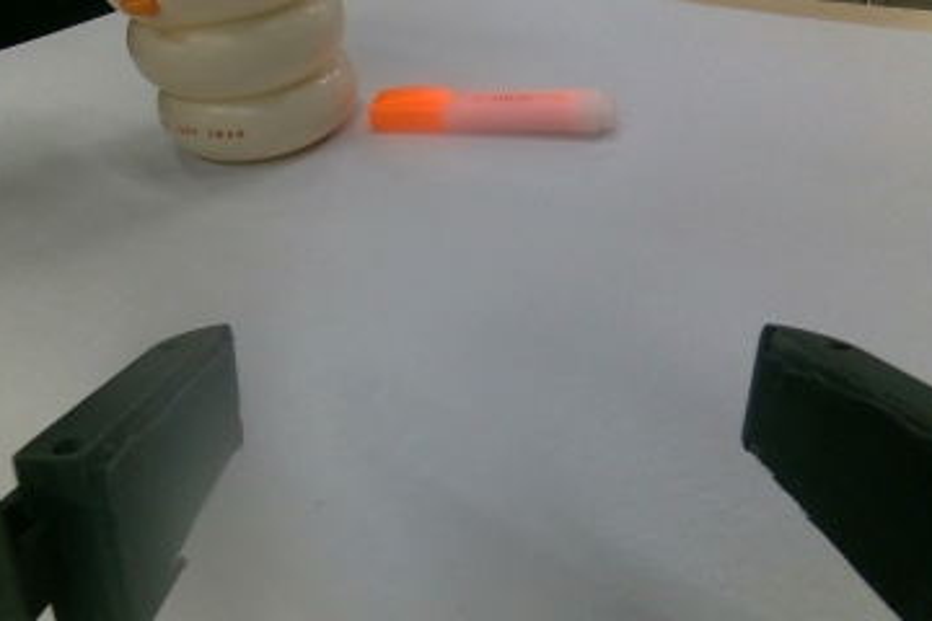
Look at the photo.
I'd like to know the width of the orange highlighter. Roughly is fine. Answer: About 2 centimeters
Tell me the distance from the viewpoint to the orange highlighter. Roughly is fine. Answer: About 27 centimeters
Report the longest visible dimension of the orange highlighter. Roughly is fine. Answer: About 12 centimeters
